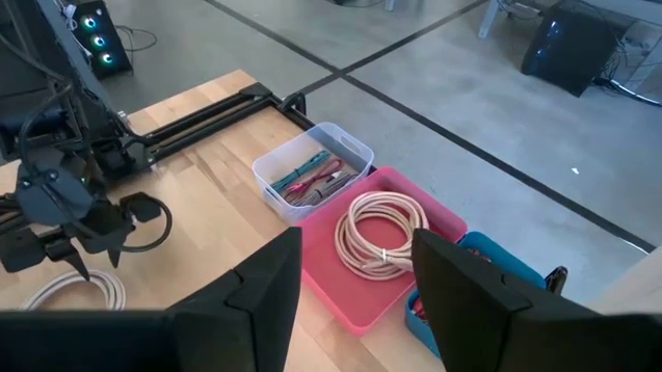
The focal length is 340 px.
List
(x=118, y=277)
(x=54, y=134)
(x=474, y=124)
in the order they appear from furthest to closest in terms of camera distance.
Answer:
(x=474, y=124) > (x=118, y=277) > (x=54, y=134)

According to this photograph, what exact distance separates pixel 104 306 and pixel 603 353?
620 millimetres

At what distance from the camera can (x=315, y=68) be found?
2559mm

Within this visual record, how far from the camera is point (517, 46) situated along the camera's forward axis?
2.88 meters

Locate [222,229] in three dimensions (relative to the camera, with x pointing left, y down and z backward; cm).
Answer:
(19.4, 7.7, -60.3)

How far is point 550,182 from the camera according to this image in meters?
1.89

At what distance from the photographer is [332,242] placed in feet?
1.94

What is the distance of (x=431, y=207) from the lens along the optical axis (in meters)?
0.59

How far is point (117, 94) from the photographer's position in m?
2.29

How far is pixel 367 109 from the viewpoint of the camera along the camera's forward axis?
224.1 centimetres

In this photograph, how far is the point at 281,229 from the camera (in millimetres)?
607

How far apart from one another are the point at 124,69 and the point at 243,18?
119.8 centimetres

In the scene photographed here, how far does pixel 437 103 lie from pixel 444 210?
193.0cm

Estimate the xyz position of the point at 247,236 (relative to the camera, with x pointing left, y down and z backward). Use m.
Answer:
(0.147, 0.089, -0.595)

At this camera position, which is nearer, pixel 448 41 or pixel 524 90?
pixel 524 90

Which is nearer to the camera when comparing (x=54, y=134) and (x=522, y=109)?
(x=54, y=134)

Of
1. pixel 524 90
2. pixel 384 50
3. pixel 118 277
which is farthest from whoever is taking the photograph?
pixel 384 50

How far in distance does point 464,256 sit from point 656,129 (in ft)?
9.94

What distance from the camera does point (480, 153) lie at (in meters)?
2.01

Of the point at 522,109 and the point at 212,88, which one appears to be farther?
the point at 522,109

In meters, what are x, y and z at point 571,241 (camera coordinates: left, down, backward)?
(-1.169, 0.271, -1.635)

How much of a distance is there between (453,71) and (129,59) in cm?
250.6

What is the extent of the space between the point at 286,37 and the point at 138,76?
3.956 ft
